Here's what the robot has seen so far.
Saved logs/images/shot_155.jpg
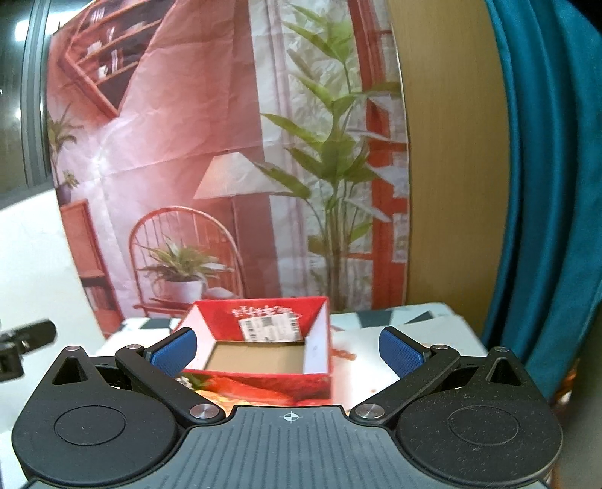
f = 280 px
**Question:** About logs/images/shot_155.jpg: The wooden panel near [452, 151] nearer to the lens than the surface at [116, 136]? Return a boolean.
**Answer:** True

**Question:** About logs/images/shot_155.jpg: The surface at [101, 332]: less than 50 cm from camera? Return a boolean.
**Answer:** False

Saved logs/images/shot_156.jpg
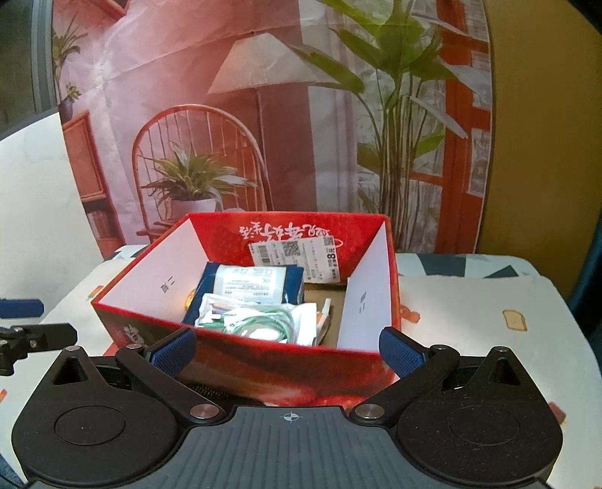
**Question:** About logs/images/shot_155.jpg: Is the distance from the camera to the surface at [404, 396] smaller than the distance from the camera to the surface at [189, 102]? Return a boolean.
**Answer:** True

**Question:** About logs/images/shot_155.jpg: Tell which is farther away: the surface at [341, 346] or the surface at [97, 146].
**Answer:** My answer is the surface at [97, 146].

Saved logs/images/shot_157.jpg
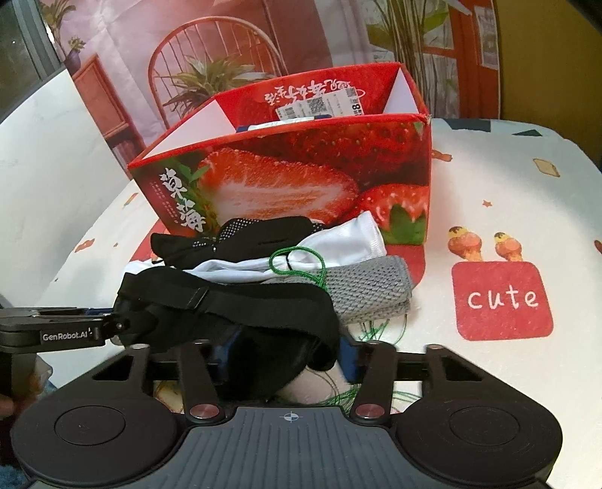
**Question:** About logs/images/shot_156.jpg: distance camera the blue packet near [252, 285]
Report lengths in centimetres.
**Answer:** Maybe 36.0 cm.

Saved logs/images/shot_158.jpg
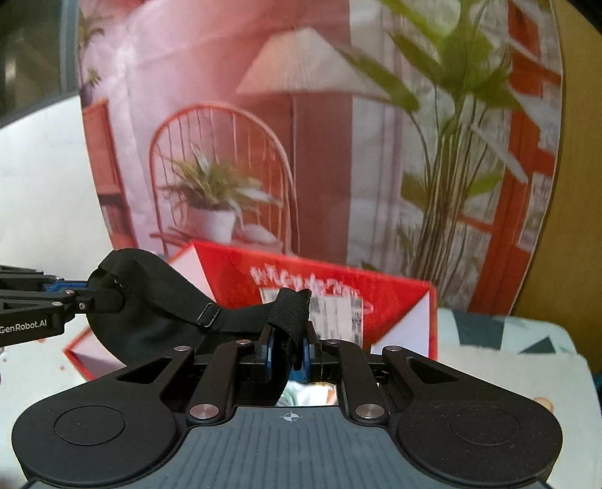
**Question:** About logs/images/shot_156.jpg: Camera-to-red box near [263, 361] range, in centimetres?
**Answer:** About 21.1 cm from the camera.

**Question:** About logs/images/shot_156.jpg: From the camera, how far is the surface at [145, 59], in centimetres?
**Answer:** The surface at [145, 59] sits about 52.2 cm away.

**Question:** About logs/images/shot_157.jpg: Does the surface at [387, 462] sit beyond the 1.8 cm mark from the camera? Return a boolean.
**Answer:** True

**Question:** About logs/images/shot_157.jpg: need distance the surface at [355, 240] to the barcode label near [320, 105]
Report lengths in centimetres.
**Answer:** 27.3 cm

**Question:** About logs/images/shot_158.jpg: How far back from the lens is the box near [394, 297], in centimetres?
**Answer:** The camera is 29.5 cm from the box near [394, 297].

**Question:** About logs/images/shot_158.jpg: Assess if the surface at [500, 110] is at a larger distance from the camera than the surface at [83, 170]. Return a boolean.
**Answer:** False

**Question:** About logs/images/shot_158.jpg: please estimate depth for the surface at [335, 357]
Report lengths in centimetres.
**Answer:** Approximately 9.3 cm.

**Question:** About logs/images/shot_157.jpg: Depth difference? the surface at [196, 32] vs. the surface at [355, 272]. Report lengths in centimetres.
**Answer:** Something like 29.6 cm.

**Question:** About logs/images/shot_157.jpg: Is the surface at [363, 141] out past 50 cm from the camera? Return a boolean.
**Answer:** False

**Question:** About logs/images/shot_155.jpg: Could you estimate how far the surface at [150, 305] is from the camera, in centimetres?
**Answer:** Approximately 99.2 cm.

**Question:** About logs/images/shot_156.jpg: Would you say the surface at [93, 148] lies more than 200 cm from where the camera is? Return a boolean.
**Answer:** False

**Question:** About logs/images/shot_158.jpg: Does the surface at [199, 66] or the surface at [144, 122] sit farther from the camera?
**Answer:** Probably the surface at [144, 122].

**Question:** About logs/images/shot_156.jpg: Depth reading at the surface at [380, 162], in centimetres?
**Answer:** Looks like 57.3 cm.

